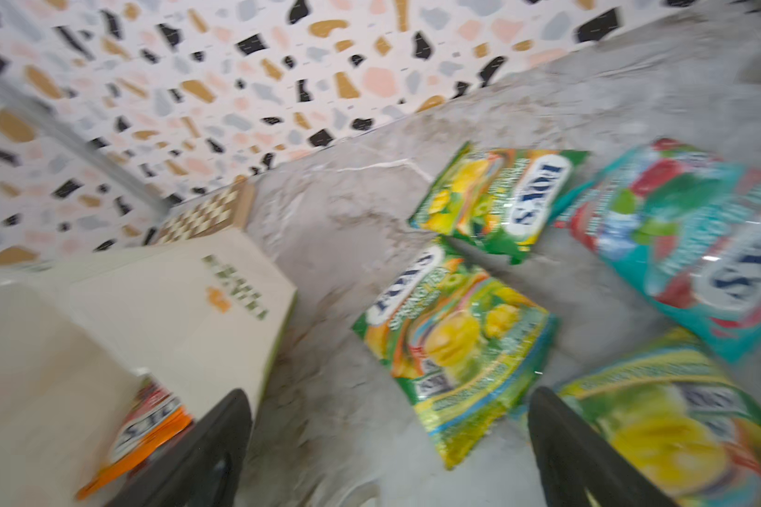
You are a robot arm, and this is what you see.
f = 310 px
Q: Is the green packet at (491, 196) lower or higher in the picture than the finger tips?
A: higher
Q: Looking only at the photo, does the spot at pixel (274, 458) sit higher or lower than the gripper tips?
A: lower
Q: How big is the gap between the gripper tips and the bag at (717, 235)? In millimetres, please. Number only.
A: 247
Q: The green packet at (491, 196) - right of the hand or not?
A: yep
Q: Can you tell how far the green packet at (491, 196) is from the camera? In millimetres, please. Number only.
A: 311
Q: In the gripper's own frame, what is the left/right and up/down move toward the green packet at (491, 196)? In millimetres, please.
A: 98 to the right; 25 down
